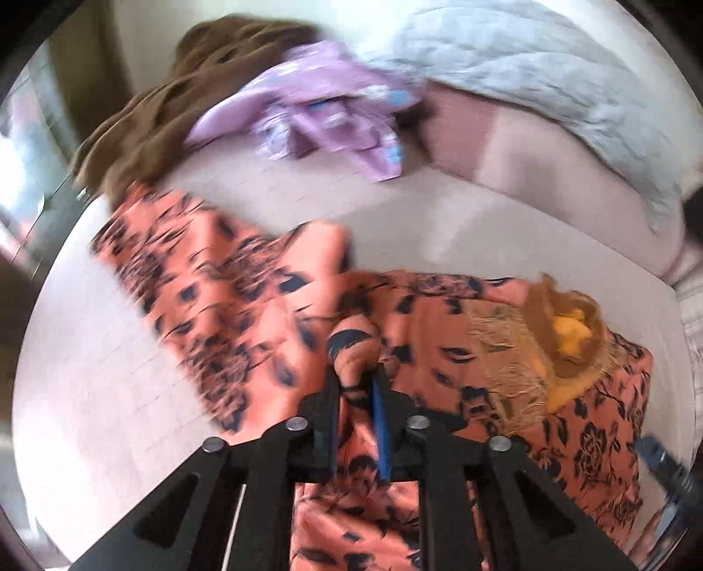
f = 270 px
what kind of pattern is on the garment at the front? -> dark flowers and leaves
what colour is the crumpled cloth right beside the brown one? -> it's light purple with some bluish patches.
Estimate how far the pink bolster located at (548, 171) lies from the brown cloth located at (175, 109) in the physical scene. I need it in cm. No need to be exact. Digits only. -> 58
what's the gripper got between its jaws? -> a pinched-up bit of patterned fabric
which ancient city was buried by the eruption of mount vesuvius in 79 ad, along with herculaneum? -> pompeii was buried by that eruption.
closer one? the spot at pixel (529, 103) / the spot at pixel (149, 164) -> spot at pixel (529, 103)
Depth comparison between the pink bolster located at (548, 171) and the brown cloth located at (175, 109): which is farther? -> pink bolster
